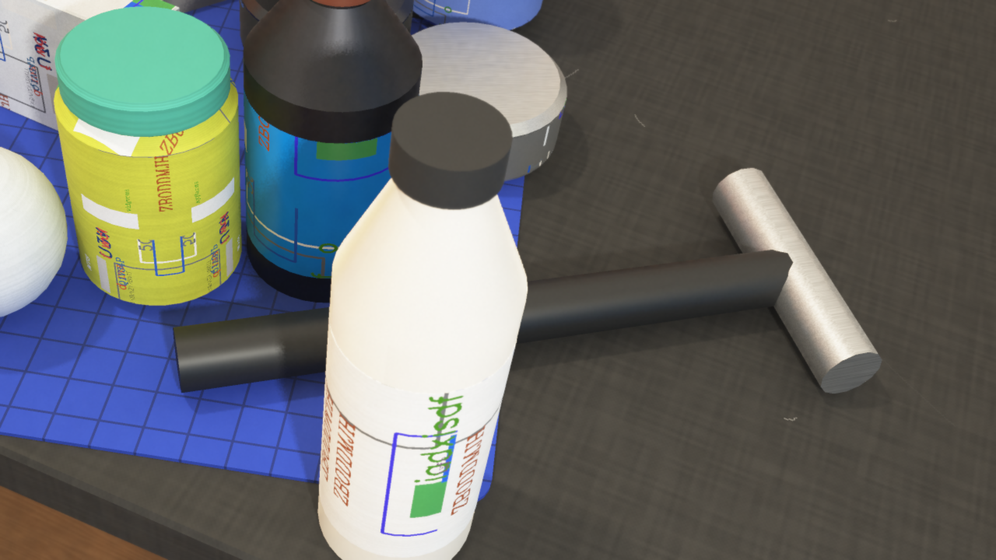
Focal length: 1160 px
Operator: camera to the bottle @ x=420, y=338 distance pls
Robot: 0.307m
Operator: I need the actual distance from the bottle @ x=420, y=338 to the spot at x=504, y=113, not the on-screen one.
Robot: 0.234m
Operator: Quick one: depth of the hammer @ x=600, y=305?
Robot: 0.469m
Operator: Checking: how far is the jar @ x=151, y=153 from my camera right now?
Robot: 0.400m
